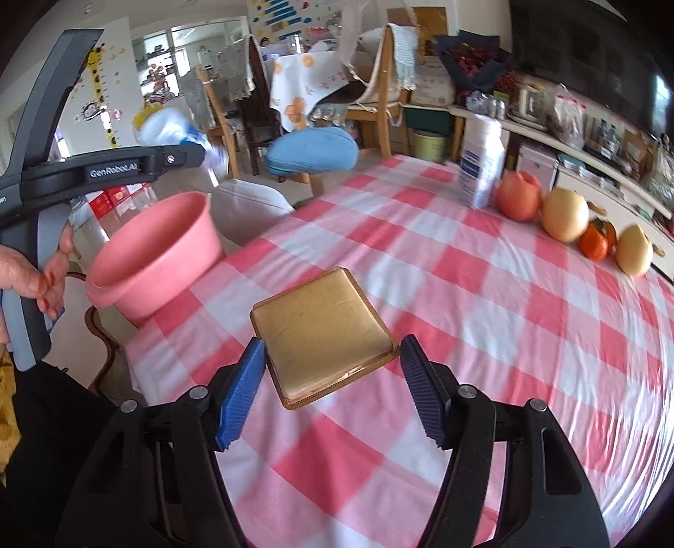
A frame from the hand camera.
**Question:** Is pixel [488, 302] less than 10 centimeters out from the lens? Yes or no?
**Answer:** No.

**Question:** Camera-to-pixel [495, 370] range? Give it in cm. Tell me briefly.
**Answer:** It's roughly 16.8 centimeters from the lens.

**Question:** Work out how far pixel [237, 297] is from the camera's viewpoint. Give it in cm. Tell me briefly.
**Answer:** It's about 25.0 centimeters away.

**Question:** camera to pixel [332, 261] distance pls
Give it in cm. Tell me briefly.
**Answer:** I'd say 27.6 centimeters.

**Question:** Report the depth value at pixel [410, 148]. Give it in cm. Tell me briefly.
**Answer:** The depth is 148.1 centimeters.

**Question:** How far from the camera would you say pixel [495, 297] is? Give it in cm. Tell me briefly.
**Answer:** The camera is 21.8 centimeters from pixel [495, 297].

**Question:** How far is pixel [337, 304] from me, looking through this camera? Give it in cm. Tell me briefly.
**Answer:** Looks like 12.6 centimeters.

